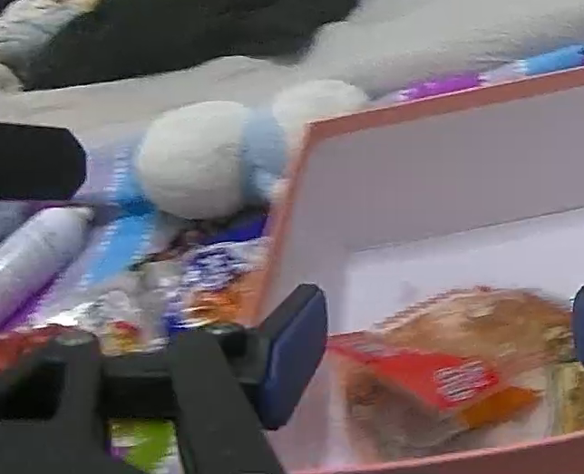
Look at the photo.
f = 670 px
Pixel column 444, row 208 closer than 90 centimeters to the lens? yes
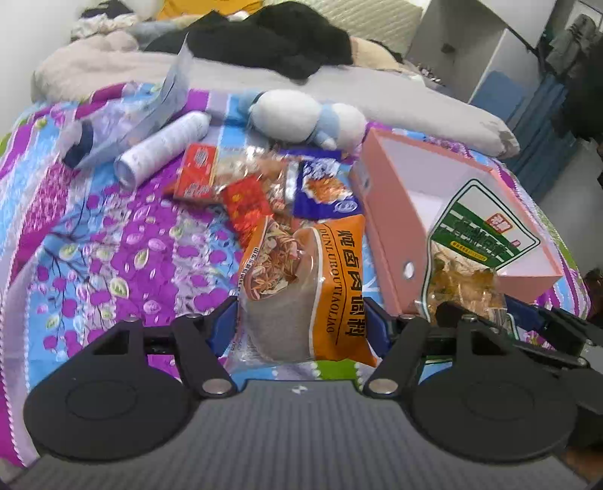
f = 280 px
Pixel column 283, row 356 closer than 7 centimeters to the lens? no
